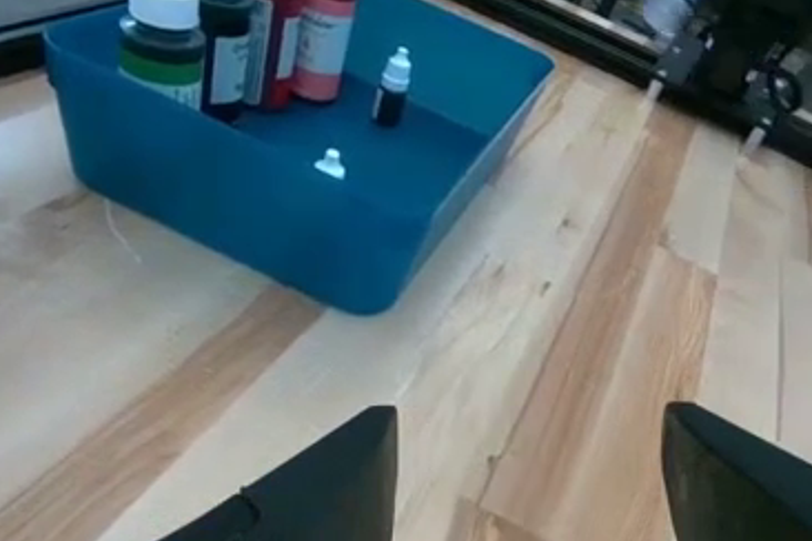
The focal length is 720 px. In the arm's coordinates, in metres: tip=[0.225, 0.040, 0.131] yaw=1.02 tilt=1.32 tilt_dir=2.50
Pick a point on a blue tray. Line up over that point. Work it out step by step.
Blue tray: pixel (340, 238)
Going straight down, the gripper lands: below the picture
Offset right in the picture ≈ -0.039 m
Offset up in the picture ≈ 0.184 m
Picture right, in the arm's axes = (cos(yaw), sin(yaw)) = (cos(1.02), sin(1.02)) = (0.523, 0.852)
Picture up, in the arm's axes = (-sin(yaw), cos(yaw)) = (-0.852, 0.523)
Move = offset right × picture right + offset up × picture up = -0.039 × (0.523, 0.852) + 0.184 × (-0.852, 0.523) = (-0.177, 0.063) m
New position = tip + move = (0.225, 0.040) + (-0.177, 0.063) = (0.048, 0.103) m
Distance to move = √((-0.177)² + 0.063²) = 0.188 m
Lined up to begin with (within 0.02 m)? 0.188 ≥ 0.02, so no
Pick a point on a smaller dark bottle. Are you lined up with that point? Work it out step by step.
Smaller dark bottle: pixel (389, 105)
Going straight down, the gripper lands: below the picture
Offset right in the picture ≈ -0.034 m
Offset up in the picture ≈ 0.384 m
Picture right, in the arm's axes = (cos(yaw), sin(yaw)) = (cos(1.02), sin(1.02)) = (0.523, 0.852)
Picture up, in the arm's axes = (-sin(yaw), cos(yaw)) = (-0.852, 0.523)
Move = offset right × picture right + offset up × picture up = -0.034 × (0.523, 0.852) + 0.384 × (-0.852, 0.523) = (-0.345, 0.172) m
New position = tip + move = (0.225, 0.040) + (-0.345, 0.172) = (-0.120, 0.212) m
Distance to move = √((-0.345)² + 0.172²) = 0.385 m
Lined up (within 0.02 m)? 0.385 ≥ 0.02, so no
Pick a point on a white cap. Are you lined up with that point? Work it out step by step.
White cap: pixel (163, 5)
Going straight down, the gripper lands: below the picture
Offset right in the picture ≈ -0.134 m
Offset up in the picture ≈ 0.236 m
Picture right, in the arm's axes = (cos(yaw), sin(yaw)) = (cos(1.02), sin(1.02)) = (0.523, 0.852)
Picture up, in the arm's axes = (-sin(yaw), cos(yaw)) = (-0.852, 0.523)
Move = offset right × picture right + offset up × picture up = -0.134 × (0.523, 0.852) + 0.236 × (-0.852, 0.523) = (-0.271, 0.009) m
New position = tip + move = (0.225, 0.040) + (-0.271, 0.009) = (-0.046, 0.049) m
Distance to move = √((-0.271)² + 0.009²) = 0.271 m
Lined up (within 0.02 m)? 0.271 ≥ 0.02, so no
